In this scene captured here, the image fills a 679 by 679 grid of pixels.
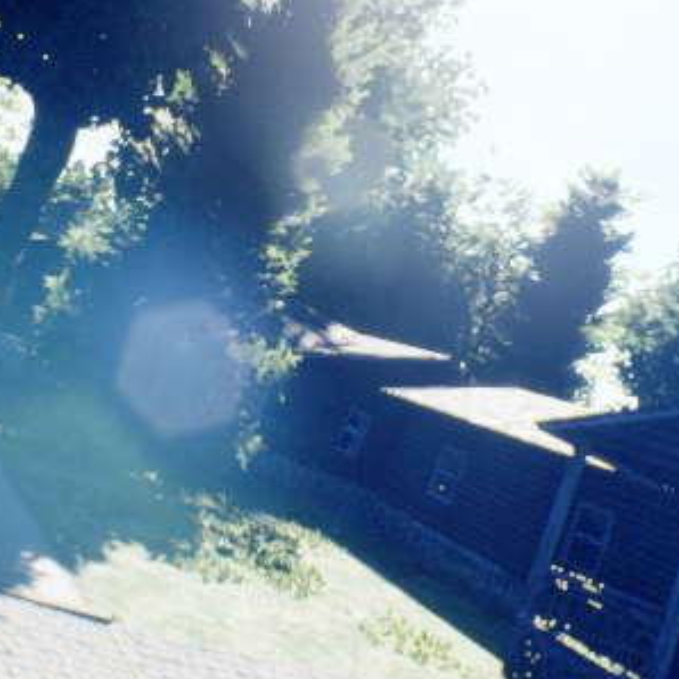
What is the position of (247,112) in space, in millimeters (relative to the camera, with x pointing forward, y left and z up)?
(14819, 1981, 4840)

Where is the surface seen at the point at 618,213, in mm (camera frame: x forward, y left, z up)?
(47261, -17450, 8317)

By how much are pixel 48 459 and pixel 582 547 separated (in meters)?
23.0

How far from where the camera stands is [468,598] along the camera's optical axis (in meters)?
21.2

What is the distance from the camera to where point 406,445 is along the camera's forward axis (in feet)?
83.4

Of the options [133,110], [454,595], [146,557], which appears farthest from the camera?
[133,110]

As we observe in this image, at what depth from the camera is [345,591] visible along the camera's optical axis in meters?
15.1

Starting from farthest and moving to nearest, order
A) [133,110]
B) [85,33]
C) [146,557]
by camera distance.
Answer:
[133,110] → [85,33] → [146,557]

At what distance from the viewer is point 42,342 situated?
14.6 m

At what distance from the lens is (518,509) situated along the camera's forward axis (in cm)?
2144

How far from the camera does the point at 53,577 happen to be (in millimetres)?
8437

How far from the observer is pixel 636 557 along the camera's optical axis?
18663mm

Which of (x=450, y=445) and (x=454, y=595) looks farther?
(x=450, y=445)

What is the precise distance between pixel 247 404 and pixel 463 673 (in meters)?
6.87

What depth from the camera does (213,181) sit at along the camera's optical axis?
52.0ft

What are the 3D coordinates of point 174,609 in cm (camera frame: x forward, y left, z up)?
(960, 215, -336)

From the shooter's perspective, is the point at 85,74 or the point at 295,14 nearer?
the point at 295,14

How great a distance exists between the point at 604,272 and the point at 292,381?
28.0 metres

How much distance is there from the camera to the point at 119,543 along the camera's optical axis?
1127 centimetres

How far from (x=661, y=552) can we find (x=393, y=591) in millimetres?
6320

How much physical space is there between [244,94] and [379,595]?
36.8 ft

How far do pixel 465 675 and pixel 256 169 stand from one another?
1026 cm
